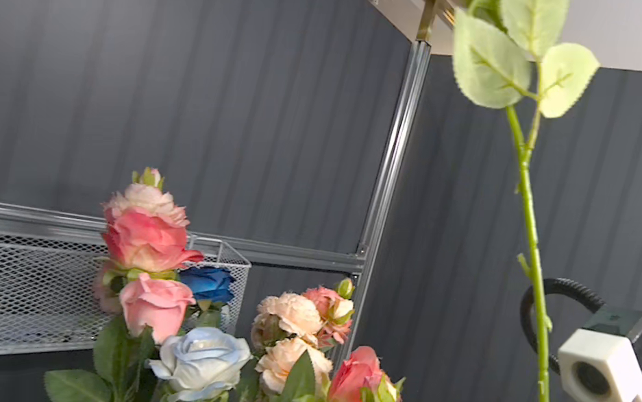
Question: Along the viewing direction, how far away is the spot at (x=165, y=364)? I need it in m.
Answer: Approximately 0.424 meters.

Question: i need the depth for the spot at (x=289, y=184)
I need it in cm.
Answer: Roughly 90.0 centimeters from the viewpoint.

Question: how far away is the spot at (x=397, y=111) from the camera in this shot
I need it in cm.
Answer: Maybe 105.1 centimeters.

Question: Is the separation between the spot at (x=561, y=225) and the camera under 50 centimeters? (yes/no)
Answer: no

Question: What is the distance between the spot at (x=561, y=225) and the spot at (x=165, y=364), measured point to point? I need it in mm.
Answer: approx 676 millimeters

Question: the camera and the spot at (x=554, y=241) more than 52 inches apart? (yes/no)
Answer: no

